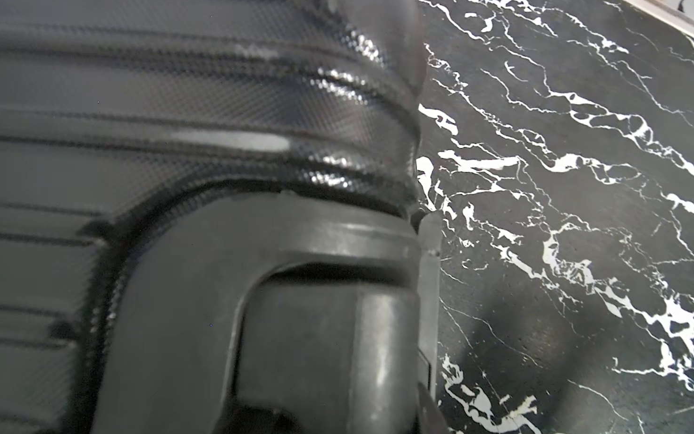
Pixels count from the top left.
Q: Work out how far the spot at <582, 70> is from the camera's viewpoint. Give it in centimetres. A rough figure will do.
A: approx. 31 centimetres
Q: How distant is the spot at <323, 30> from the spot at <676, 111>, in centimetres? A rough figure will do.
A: approx. 40 centimetres
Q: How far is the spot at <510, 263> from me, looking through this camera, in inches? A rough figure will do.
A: approx. 11 inches
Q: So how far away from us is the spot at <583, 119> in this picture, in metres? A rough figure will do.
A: approx. 0.30 metres
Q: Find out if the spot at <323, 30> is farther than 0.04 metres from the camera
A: yep
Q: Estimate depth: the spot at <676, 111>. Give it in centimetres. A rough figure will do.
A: approx. 29 centimetres
